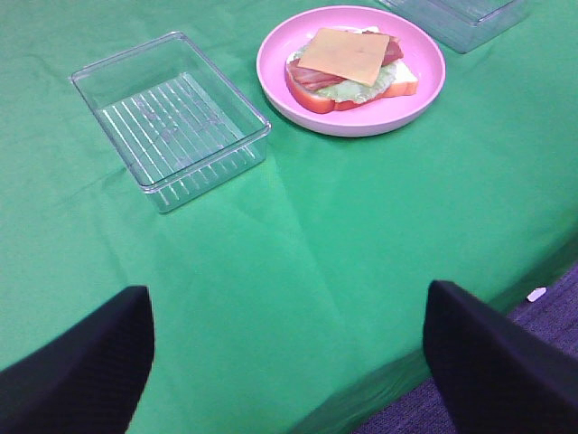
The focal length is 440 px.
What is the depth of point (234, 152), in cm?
42.3
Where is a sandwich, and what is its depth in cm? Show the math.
Pixel: (346, 70)
Endpoints: (285, 80), (402, 53)
Size in pixels = sqrt((402 - 285)**2 + (80 - 53)**2) = 120 px
Real size ~ 13.5 cm
Distance from the camera = focal length * real size / size in pixels = 440 * 13.5 / 120 = 49.5 cm
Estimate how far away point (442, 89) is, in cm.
52.0
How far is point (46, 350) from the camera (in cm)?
8.5
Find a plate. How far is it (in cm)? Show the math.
Pixel: (380, 117)
Endpoints: (256, 70), (444, 70)
Size in pixels = 444 - 256 = 188 px
Real size ~ 20.8 cm
Distance from the camera = focal length * real size / size in pixels = 440 * 20.8 / 188 = 48.7 cm
